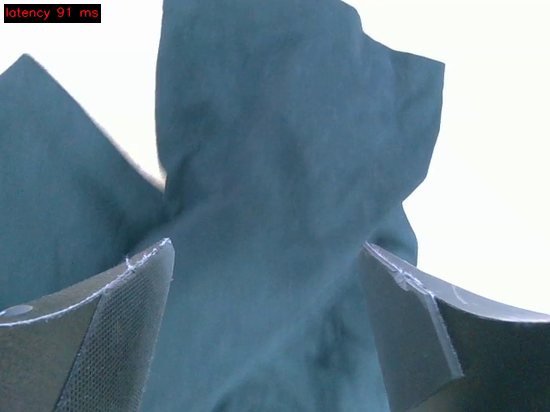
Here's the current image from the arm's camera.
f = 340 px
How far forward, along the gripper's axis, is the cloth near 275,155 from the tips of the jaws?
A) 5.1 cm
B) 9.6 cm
B) 9.6 cm
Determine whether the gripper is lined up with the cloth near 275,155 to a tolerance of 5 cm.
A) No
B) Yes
B) Yes
